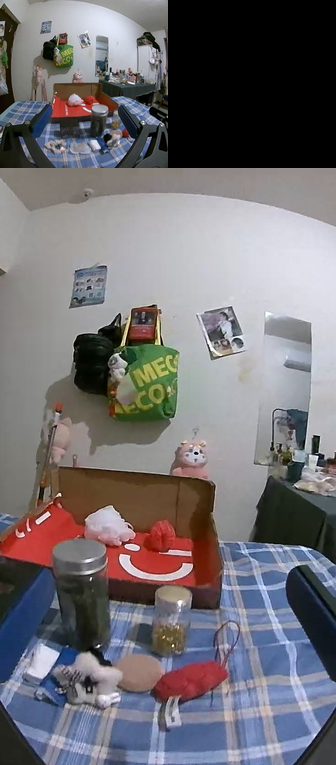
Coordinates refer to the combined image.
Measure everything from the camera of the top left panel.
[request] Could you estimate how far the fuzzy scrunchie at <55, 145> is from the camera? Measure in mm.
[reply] Roughly 186 mm.
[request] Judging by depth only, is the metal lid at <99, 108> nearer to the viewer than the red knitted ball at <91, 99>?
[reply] Yes.
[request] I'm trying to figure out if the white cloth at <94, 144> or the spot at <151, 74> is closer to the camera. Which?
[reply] The white cloth at <94, 144>.
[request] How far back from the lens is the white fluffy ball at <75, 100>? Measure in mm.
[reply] Roughly 493 mm.
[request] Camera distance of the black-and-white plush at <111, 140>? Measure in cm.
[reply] Roughly 19.5 cm.
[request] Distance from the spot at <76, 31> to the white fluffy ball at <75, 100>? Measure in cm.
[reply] Roughly 137.8 cm.
